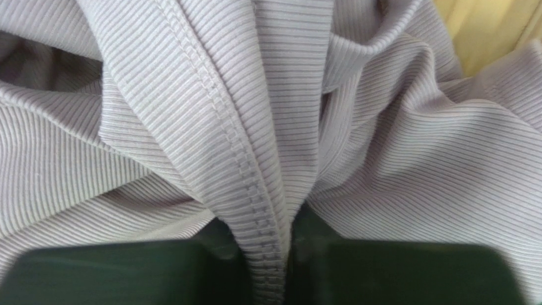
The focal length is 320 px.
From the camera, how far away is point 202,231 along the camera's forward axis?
9.1cm

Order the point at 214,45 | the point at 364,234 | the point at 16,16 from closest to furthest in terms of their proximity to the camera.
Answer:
the point at 214,45 < the point at 16,16 < the point at 364,234

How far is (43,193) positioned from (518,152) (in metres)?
0.176

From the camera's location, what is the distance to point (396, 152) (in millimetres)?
126

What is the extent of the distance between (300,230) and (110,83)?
0.069 metres

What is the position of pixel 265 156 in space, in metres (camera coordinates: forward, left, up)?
(0.085, 0.001, -0.001)

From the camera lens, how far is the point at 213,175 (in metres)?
0.085

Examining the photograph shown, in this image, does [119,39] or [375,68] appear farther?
[375,68]

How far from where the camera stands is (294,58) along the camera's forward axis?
0.306 ft

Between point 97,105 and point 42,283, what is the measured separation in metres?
0.102

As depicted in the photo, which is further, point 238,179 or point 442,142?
point 442,142

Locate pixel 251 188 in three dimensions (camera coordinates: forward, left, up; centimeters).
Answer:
(8.3, 0.5, -0.9)

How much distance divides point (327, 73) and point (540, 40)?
0.089 metres

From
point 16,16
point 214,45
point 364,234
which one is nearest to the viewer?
point 214,45

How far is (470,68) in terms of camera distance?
135 millimetres

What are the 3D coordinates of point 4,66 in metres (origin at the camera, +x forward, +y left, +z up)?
(0.125, 0.105, 0.034)

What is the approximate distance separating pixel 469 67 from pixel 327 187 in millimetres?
80

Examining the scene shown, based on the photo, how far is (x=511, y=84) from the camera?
0.377 feet

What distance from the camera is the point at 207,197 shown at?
87mm

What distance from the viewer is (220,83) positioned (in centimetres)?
8.1

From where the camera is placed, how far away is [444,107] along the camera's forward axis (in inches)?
4.74

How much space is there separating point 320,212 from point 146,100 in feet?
0.277

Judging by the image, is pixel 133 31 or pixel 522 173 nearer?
pixel 133 31
